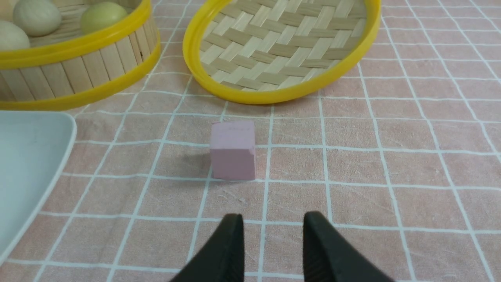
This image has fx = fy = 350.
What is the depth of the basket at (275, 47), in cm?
40.2
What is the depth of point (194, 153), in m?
0.324
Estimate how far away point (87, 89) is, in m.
0.376
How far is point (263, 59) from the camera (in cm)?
41.9
